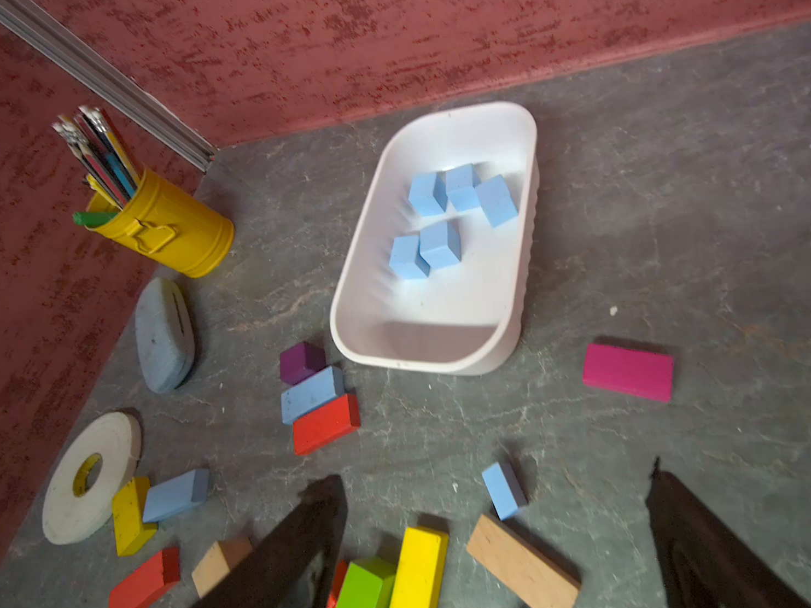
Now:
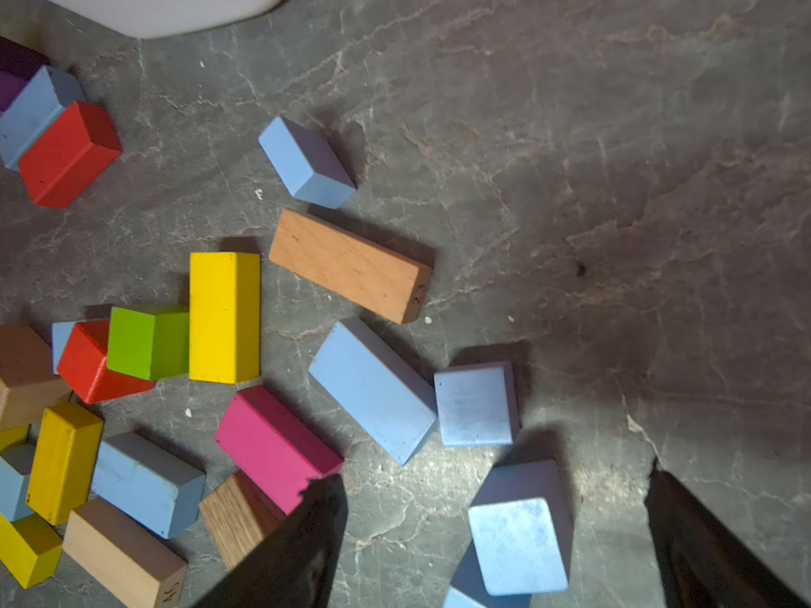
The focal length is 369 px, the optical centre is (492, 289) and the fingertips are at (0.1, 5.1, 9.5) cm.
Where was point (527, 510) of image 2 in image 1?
out of view
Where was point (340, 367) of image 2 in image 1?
out of view
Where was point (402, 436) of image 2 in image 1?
out of view
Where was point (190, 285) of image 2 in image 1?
[401, 552]
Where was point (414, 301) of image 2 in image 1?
out of view
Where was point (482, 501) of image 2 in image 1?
out of view
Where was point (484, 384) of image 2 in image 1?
out of view
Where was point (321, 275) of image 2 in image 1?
[503, 573]
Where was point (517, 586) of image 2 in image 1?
out of view
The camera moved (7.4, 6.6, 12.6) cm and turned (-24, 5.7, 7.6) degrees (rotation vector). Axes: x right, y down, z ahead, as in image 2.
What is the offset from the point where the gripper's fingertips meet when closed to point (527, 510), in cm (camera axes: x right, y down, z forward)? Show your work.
Same point in image 1: out of view, so can't triangulate
Depth by eye ≈ 12.7 cm
Right of the camera ≈ 1.2 cm
Down from the camera ≈ 7.1 cm
From the fingertips = (right, down, depth) − fingertips = (1.2, 7.1, 12.7) − (0.1, 5.1, 9.5) = (1.1, 2.0, 3.2) cm
Between the fingers? no
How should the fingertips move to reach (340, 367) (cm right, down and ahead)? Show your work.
Same point in image 1: out of view, so can't triangulate
Depth by eye ≈ 16.2 cm
Right of the camera ≈ -6.7 cm
Down from the camera ≈ 3.2 cm
From the fingertips = (right, down, depth) − fingertips = (-6.7, 3.2, 16.2) − (0.1, 5.1, 9.5) = (-6.8, -1.9, 6.7) cm
Between the fingers? no
